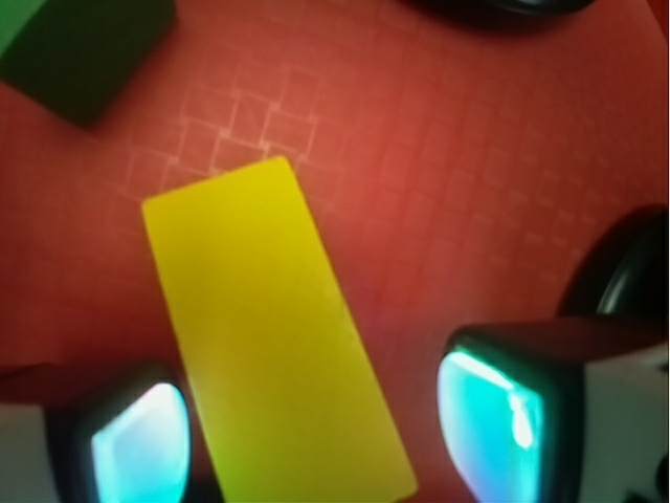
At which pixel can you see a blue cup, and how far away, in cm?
I can't tell, because I don't see any blue cup.
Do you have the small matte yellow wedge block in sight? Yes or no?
Yes
